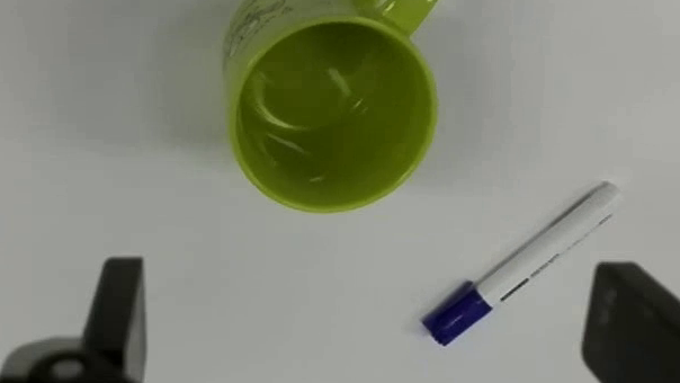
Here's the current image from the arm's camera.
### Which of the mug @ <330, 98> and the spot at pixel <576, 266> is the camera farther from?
the spot at pixel <576, 266>

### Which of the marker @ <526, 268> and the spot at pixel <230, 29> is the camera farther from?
the marker @ <526, 268>

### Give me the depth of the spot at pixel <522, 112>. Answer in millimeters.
458 millimeters

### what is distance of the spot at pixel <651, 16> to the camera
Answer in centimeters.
44.8 centimeters

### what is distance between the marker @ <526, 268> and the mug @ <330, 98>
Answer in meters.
0.152 meters

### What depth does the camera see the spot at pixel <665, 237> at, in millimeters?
505 millimeters

